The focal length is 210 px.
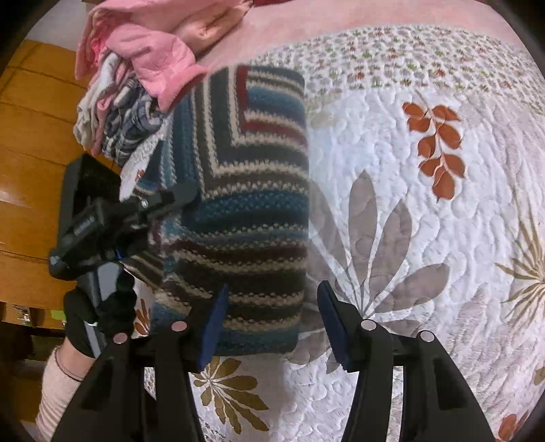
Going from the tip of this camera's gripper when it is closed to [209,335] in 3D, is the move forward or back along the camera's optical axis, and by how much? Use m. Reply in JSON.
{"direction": "back", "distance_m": 0.052}

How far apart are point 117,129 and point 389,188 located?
0.722 metres

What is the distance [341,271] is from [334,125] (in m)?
0.139

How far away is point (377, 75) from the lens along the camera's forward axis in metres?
0.160

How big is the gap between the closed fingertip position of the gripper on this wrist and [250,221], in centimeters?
4.8

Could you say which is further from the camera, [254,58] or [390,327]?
[254,58]

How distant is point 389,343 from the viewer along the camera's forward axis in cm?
6.1

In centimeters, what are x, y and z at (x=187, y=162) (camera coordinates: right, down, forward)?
(-7.0, -5.8, 15.6)

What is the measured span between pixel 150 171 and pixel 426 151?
1.406 feet

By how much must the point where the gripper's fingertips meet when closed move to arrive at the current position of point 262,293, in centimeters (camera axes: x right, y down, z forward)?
(-0.8, 0.5, 0.9)

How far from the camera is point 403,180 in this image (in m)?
0.139

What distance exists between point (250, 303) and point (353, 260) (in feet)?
0.271

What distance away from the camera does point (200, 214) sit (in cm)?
14.7

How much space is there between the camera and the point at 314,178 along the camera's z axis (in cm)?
18.3

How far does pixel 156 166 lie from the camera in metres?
0.345

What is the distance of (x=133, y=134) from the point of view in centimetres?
45.7

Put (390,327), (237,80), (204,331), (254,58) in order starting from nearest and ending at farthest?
(204,331)
(390,327)
(237,80)
(254,58)

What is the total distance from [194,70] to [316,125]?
397 millimetres

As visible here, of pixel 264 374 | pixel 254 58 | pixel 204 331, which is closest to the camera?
pixel 204 331

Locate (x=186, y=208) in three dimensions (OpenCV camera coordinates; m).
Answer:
(-0.066, -0.018, 0.150)

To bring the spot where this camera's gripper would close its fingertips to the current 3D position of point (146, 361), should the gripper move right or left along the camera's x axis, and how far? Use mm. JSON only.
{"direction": "left", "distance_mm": 51}

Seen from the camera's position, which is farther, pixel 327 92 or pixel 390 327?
pixel 327 92

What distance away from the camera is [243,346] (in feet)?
0.440

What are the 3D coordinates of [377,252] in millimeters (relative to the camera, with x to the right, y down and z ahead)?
(79, 16, 142)

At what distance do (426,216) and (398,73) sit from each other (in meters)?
0.164

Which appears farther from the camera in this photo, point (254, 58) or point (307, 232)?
point (254, 58)

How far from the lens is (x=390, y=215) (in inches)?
5.59
